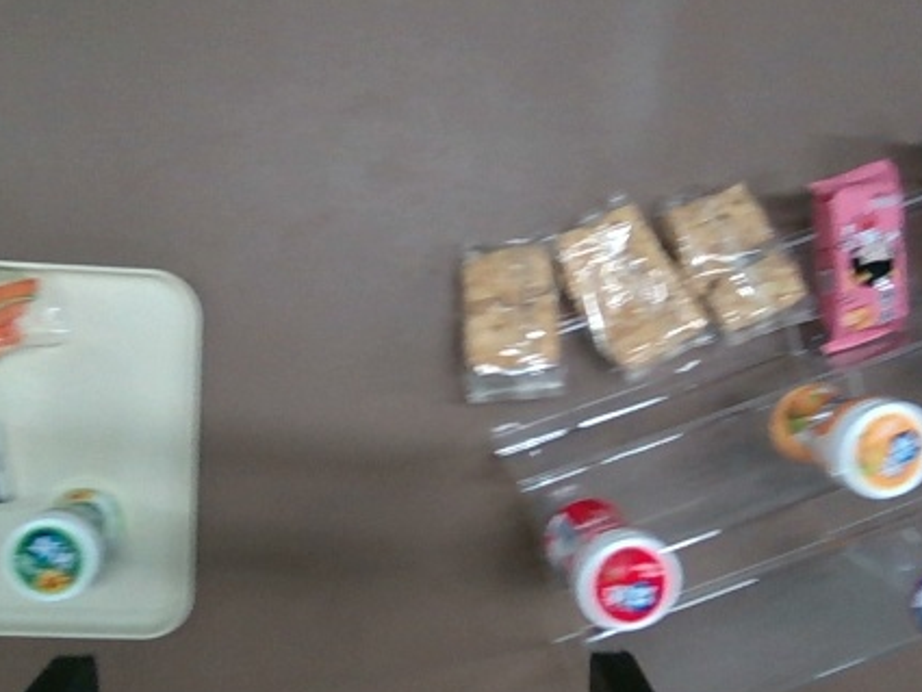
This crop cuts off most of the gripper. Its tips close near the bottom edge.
Query: Is the gum less than 900 millimetres from the gripper's fingertips? Write 1 for yes and 0 for no.
Result: 1
